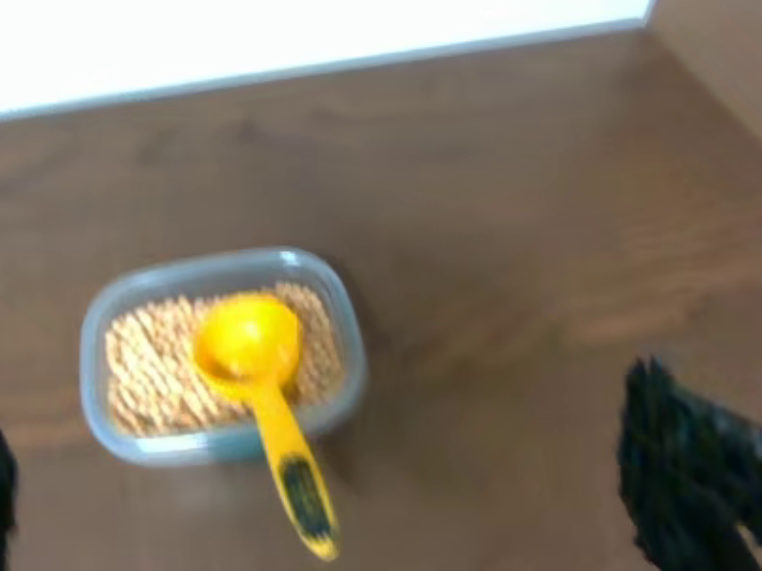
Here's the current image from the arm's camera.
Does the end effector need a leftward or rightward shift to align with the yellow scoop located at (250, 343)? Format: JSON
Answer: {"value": "left"}
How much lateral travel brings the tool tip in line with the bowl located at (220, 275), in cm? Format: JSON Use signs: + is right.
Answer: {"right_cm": -4.8}
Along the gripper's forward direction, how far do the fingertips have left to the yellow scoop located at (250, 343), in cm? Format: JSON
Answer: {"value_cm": 24.5}
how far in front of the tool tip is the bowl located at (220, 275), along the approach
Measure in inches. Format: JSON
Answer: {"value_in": 10.8}
